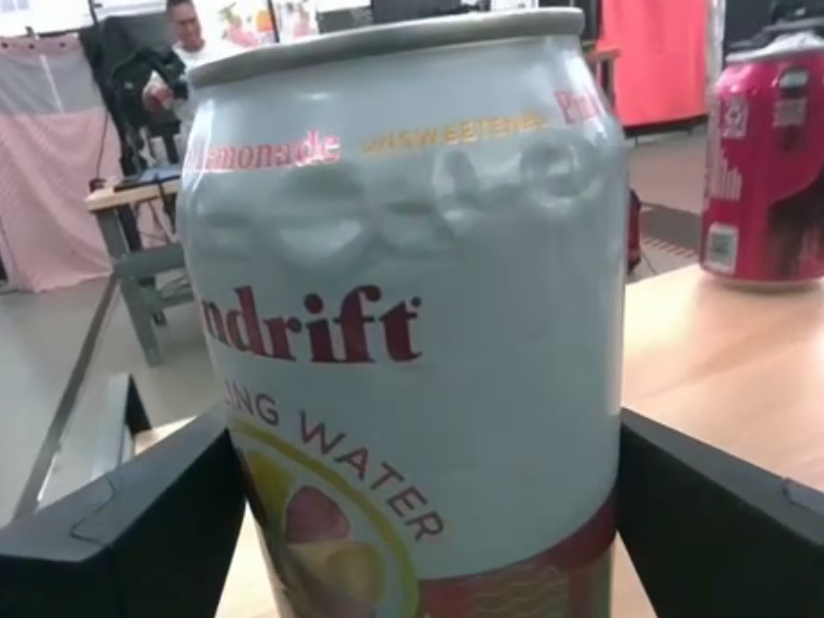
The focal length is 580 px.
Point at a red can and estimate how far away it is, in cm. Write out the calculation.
Pixel: (787, 92)
Endpoints: (770, 283), (790, 46)
Apparent size = √((790 - 770)² + (283 - 46)²) = 238 px
Real size ≈ 11.8 cm
Depth = focal length × real size / apparent size = 580 × 11.8 / 238 = 28.8 cm
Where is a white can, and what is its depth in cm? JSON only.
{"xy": [405, 197], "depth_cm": 6.1}
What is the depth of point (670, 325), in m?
0.307
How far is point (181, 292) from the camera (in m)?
2.869
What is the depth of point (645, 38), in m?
4.585
